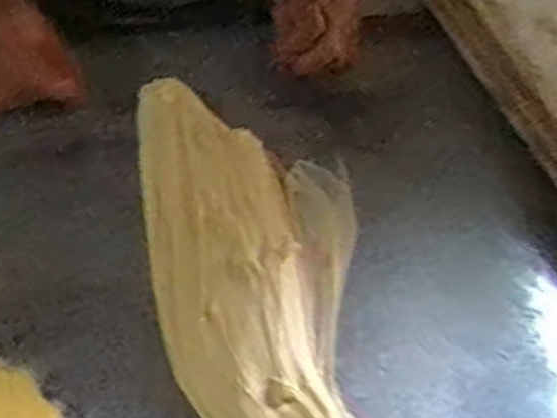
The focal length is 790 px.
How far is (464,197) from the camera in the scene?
0.680 meters

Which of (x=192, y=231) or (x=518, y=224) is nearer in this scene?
(x=192, y=231)

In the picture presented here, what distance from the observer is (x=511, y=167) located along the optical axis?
27.68 inches

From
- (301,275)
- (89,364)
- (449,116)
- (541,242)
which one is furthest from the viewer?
(449,116)

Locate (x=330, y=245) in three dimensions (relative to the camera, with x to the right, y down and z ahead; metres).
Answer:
(0.039, 0.028, 0.625)

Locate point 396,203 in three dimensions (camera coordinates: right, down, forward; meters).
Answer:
(0.098, -0.005, 0.690)

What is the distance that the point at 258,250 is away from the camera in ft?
1.912

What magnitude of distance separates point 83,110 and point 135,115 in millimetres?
48

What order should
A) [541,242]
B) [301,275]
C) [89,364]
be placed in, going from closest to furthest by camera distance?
[89,364] < [301,275] < [541,242]

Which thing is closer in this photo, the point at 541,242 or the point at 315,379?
the point at 315,379

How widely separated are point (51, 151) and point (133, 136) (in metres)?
0.072

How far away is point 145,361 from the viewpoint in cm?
54.4

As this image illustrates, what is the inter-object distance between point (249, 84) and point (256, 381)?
0.339m

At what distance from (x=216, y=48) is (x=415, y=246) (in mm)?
270

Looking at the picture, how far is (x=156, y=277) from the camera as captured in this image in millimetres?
575

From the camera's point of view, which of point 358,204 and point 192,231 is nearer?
point 192,231

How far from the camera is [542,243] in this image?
662 millimetres

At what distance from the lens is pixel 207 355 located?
0.530 meters

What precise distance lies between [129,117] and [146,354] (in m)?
0.218

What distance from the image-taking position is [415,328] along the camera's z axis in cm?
60.0

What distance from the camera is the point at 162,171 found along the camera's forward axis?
2.044 ft

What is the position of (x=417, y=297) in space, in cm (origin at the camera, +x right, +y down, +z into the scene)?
(10.2, 6.6, 61.4)

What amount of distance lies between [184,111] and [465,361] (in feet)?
0.960
